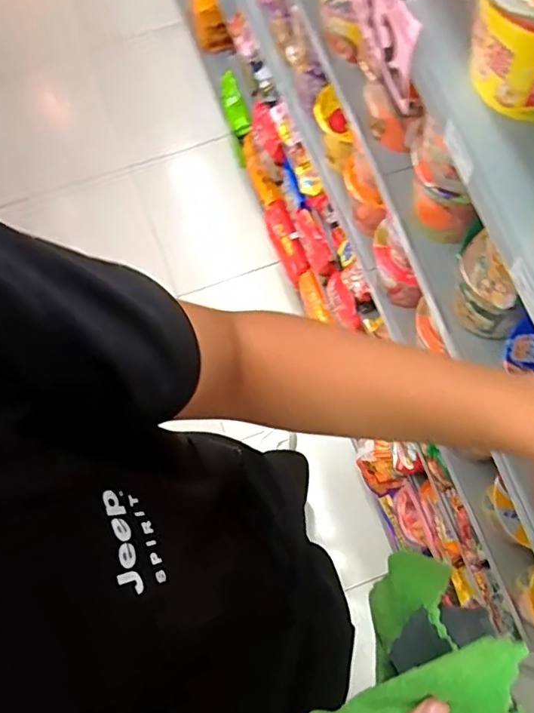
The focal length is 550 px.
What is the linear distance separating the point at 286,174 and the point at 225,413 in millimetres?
1130

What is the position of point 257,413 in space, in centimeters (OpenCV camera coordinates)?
(-0.6, 4.2, 39.2)

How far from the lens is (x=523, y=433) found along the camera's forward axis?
279mm

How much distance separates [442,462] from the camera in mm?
952

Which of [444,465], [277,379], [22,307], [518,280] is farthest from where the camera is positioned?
[444,465]

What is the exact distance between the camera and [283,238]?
1539 mm

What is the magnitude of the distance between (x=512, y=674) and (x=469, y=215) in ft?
1.809

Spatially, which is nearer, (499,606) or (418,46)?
(418,46)

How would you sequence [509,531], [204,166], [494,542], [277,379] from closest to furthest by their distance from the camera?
1. [277,379]
2. [509,531]
3. [494,542]
4. [204,166]

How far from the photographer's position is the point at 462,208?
0.679 metres

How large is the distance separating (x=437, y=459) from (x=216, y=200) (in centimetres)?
145.6

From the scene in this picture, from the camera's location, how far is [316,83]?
43.10 inches

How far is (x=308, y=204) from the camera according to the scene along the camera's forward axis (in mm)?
1304

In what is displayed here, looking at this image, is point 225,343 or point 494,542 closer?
point 225,343

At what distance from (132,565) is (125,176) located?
2.018 metres

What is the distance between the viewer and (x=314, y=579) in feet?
1.770

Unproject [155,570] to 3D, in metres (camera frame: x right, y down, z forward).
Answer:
(-0.052, 0.101, 0.252)

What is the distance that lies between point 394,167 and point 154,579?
28.78 inches

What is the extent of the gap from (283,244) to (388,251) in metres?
0.655

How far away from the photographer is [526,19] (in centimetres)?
44.4

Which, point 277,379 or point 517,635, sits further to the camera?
point 517,635

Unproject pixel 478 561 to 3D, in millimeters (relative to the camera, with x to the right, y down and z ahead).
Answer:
(392, 382, 944)

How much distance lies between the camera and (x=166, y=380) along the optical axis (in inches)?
11.76
